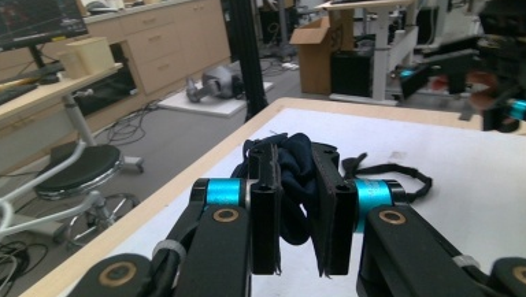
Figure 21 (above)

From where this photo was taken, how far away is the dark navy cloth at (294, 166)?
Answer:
About 0.111 m.
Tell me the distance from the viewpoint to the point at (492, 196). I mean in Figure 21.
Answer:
About 0.403 m.
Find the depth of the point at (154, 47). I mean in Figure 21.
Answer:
About 2.896 m.
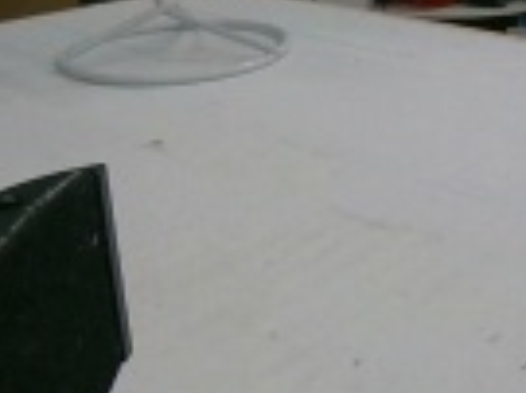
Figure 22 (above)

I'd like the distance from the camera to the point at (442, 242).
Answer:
About 0.280 m.
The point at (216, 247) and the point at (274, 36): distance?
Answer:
About 0.289 m.
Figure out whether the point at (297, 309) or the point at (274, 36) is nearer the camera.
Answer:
The point at (297, 309).
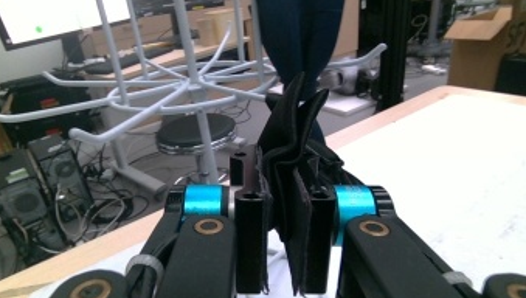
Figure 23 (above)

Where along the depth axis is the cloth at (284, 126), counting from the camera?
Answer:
About 0.116 m.
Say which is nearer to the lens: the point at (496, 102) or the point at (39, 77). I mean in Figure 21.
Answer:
The point at (496, 102).
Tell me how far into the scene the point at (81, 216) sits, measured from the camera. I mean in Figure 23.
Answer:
About 1.499 m.
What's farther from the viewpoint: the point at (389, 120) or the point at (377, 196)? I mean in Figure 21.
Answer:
The point at (389, 120).
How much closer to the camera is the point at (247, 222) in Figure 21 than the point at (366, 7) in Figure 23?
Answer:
3.521 m.
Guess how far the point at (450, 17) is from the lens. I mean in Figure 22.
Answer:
About 2.882 m.
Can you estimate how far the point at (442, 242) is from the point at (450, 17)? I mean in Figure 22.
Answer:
About 2.744 m.
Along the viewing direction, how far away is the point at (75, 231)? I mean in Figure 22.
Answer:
About 0.088 m.
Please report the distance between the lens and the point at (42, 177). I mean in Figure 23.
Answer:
About 1.367 m.
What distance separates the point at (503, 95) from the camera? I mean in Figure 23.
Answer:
About 0.734 m.
